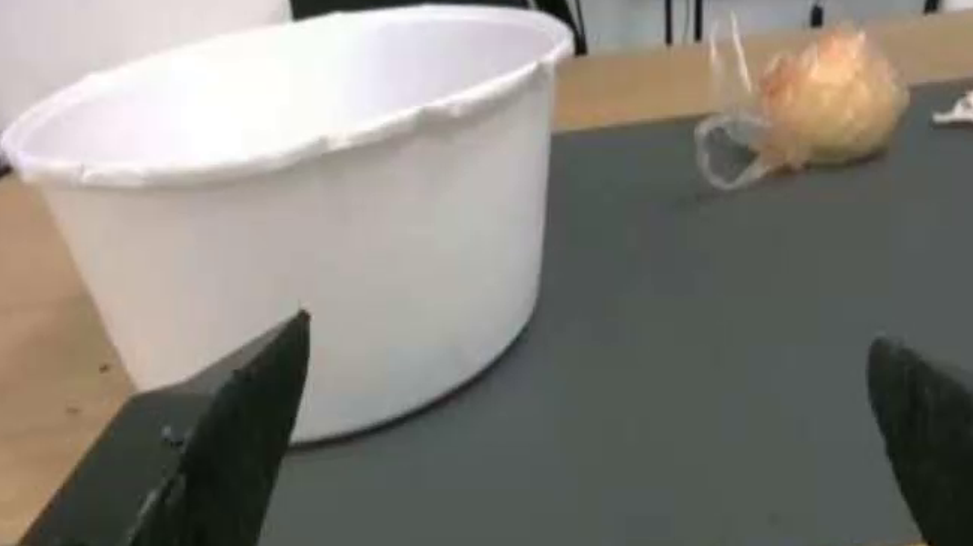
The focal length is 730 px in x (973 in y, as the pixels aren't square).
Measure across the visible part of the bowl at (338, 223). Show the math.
Actual size: about 17.4 cm
Edge pixels: (81, 279), (546, 179)
Apparent size = sqrt((546 - 81)^2 + (279 - 179)^2) = 476 px
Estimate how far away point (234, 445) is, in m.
0.097
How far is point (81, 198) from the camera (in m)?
0.228
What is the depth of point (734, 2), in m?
3.007
